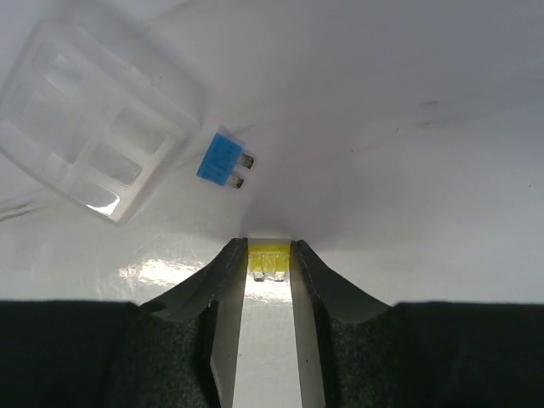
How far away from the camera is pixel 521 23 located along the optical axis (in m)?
0.119

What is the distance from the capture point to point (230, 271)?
10.1 centimetres

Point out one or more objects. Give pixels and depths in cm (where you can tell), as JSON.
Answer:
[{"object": "blue fuse", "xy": [223, 160], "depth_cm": 13.6}, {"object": "small yellow fuse", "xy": [269, 263], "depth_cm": 15.0}, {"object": "clear cover", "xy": [93, 127]}]

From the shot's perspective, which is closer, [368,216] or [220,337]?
[220,337]

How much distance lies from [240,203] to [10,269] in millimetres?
116

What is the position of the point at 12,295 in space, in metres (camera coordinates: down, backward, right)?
(0.044, -0.163, -0.130)

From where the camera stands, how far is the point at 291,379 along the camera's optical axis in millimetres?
182

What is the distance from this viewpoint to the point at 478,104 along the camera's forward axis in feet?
0.424

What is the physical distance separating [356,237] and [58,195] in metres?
0.132

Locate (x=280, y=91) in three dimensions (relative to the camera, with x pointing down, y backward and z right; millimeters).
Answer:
(-44, -128, 2)

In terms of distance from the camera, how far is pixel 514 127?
133mm

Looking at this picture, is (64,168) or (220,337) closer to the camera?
(220,337)

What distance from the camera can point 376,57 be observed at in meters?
0.123

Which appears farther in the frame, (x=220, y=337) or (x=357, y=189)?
(x=357, y=189)

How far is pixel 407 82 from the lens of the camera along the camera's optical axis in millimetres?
127

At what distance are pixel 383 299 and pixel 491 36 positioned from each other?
0.118 meters

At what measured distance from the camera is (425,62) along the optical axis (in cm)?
12.4
